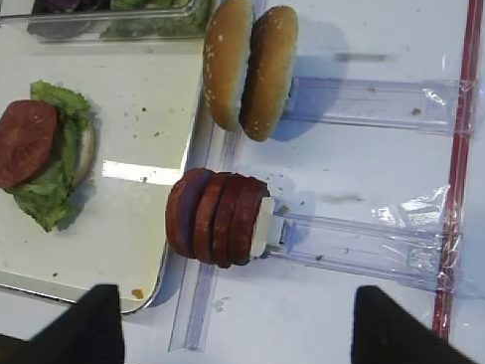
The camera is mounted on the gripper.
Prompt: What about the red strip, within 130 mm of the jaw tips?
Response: no

